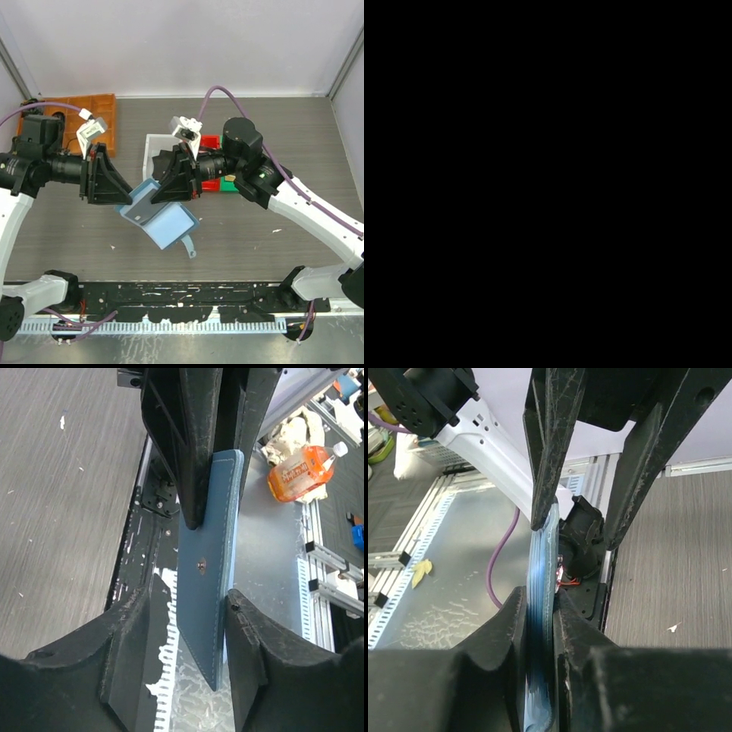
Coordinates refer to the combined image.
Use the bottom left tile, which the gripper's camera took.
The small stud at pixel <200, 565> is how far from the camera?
15.6 cm
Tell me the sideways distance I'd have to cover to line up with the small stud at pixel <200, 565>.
right 0.7 cm
